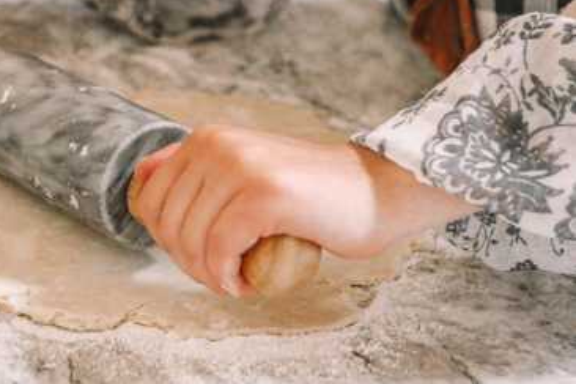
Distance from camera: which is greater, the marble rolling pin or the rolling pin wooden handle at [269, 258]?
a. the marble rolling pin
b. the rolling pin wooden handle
a

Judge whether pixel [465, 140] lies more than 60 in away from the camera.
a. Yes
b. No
b

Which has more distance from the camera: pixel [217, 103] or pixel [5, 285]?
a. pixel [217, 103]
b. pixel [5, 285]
a

